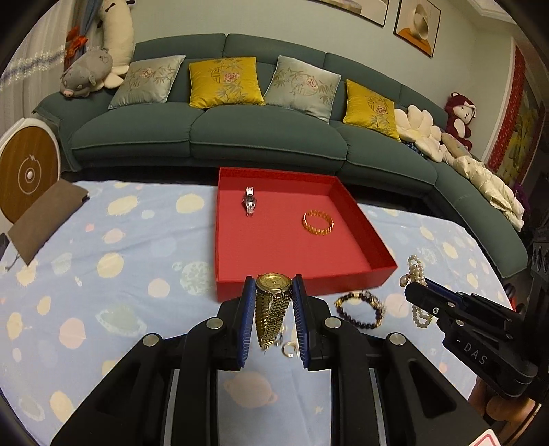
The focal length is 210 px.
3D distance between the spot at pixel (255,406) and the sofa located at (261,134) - 34.4 in
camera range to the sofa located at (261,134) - 32.1 in
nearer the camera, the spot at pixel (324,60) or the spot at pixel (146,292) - the spot at pixel (146,292)
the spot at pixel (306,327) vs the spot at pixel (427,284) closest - the spot at pixel (306,327)
